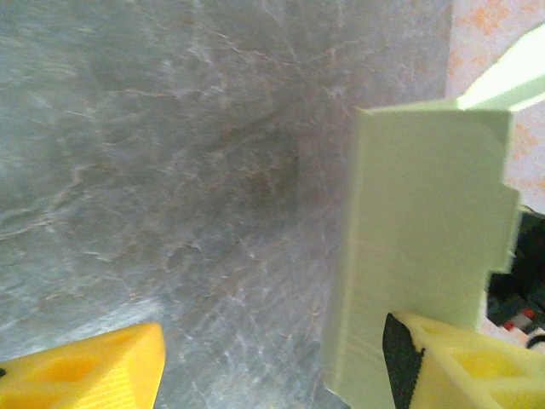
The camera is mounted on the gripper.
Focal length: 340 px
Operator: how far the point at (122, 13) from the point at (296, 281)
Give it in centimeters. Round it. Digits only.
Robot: 21
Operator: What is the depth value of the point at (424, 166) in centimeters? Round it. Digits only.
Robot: 10
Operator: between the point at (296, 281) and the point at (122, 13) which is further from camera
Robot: point at (296, 281)
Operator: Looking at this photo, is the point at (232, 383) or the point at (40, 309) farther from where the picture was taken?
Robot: point at (232, 383)
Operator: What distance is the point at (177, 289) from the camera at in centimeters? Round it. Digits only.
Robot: 18
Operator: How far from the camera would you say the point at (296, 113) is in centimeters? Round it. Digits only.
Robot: 24
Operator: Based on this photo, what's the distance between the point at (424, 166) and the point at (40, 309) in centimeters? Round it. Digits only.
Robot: 15
